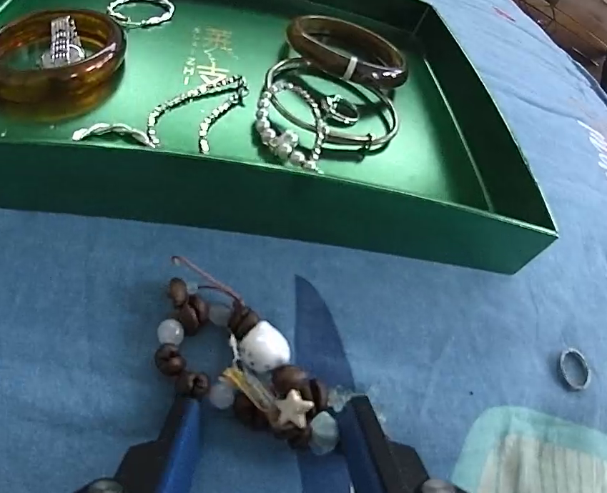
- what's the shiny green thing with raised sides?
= an open box or tray
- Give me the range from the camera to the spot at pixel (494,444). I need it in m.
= 0.144
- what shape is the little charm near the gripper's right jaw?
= a star
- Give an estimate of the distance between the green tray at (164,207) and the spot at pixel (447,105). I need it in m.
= 0.199
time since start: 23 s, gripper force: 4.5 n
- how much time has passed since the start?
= it's been 23 seconds since the start.
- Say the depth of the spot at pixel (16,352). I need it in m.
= 0.111
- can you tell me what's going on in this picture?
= a gripper is reaching toward a brown beaded bracelet on a blue cloth, with a green box of jewelry behind it and a ring lying off to the right.
